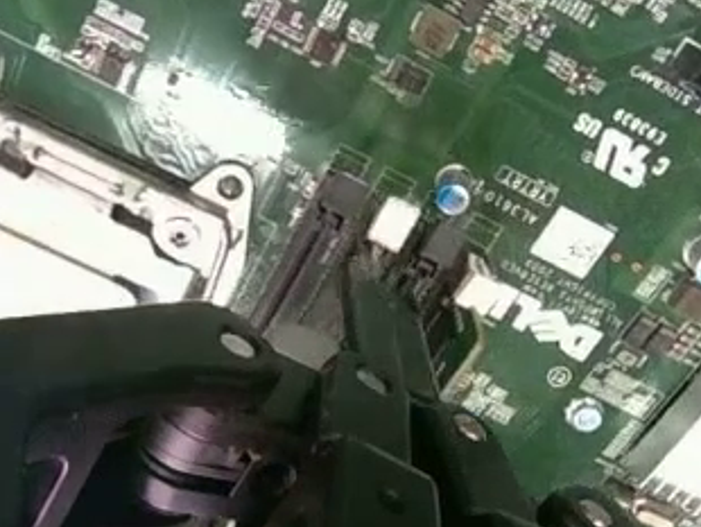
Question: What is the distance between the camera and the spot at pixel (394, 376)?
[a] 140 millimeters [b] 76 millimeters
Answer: [a]

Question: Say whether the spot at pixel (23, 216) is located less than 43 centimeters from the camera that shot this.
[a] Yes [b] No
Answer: [a]

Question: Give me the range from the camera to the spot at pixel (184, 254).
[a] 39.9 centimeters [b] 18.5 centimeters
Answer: [b]

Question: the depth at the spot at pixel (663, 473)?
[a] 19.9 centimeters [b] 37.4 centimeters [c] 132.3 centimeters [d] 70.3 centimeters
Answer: [a]

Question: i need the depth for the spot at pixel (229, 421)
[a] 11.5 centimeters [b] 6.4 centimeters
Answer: [a]

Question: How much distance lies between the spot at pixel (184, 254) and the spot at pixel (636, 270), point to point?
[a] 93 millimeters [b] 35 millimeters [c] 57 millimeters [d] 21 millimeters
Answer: [a]

